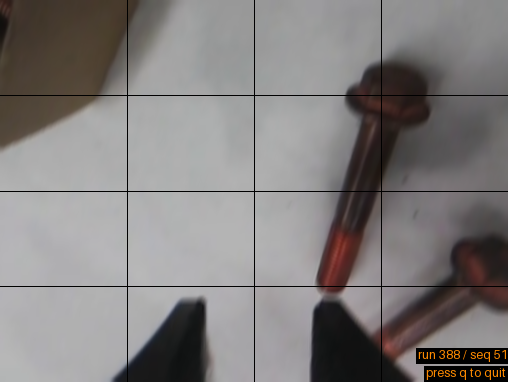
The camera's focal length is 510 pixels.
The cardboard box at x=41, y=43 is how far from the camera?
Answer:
0.121 metres
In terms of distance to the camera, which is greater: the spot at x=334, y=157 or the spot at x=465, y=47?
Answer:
The spot at x=334, y=157
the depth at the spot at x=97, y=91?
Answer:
0.167 metres
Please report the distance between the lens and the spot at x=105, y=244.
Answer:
0.203 metres
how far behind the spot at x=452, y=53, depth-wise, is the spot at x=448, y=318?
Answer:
0.021 metres
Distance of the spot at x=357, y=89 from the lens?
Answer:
0.123 metres
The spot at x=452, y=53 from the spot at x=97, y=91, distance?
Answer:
0.108 metres
